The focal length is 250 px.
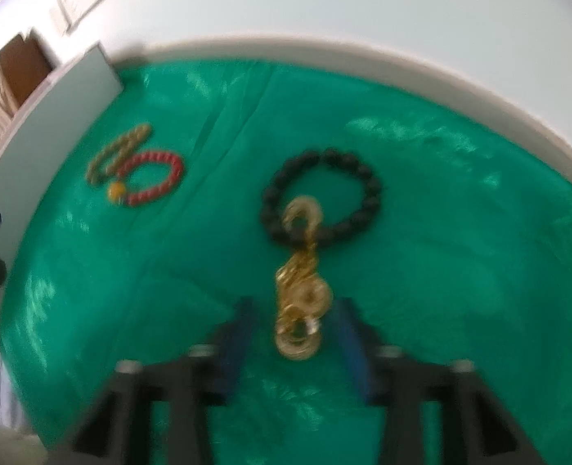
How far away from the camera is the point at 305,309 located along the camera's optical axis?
11.8 centimetres

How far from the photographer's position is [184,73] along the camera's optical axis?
0.727 ft

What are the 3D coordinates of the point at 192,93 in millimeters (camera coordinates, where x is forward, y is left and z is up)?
(210, 94, 138)

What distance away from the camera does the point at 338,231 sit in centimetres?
13.8

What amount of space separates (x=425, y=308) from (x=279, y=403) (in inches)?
3.53

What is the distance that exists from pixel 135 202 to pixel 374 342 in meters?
0.19

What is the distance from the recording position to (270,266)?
137 mm

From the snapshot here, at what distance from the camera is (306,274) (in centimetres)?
12.9

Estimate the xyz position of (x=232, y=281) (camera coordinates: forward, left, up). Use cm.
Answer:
(13.6, 3.0, -2.7)

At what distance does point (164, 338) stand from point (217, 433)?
6.3cm

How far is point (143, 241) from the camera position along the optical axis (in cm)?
15.7

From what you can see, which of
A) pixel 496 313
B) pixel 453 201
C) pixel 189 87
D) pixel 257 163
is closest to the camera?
pixel 496 313

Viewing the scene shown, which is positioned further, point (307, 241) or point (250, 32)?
point (250, 32)

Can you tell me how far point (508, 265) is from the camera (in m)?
0.11

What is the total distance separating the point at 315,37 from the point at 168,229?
0.19m

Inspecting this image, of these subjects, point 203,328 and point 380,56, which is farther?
point 380,56

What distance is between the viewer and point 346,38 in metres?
0.15

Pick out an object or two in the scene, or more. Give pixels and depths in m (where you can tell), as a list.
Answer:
- gold charm tassel [301, 301]: 0.120 m
- black bead bracelet [322, 195]
